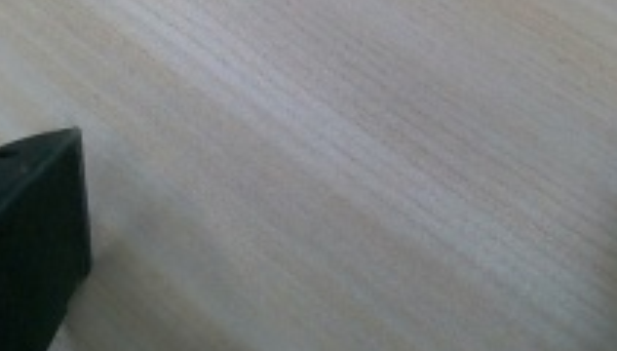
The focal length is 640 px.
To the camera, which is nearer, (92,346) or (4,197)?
(4,197)

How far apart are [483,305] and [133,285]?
0.176 feet

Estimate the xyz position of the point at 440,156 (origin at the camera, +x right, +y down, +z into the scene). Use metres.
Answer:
(0.022, -0.003, 0.108)

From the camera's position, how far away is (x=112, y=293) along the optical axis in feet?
0.328

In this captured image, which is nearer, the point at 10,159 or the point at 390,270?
the point at 10,159

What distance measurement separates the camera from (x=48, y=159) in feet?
0.239

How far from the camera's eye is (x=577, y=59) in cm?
11.4

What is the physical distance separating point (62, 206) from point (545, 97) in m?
0.081

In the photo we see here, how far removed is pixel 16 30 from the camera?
0.117 m

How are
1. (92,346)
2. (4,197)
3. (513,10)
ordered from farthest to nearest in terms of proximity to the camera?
(513,10) > (92,346) > (4,197)

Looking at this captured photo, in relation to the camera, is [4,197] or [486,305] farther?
[486,305]

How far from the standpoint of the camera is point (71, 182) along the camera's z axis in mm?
79

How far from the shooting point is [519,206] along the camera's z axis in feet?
0.342

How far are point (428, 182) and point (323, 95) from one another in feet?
0.078

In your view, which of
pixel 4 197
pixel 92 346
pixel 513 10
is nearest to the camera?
pixel 4 197

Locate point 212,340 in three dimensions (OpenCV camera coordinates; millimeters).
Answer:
(-14, 24, 97)

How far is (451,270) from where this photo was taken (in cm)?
10.1

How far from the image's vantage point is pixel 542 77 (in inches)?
4.45

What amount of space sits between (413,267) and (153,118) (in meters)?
0.051

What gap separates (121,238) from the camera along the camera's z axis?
10.3cm

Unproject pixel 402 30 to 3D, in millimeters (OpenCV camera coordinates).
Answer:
(18, -27, 117)
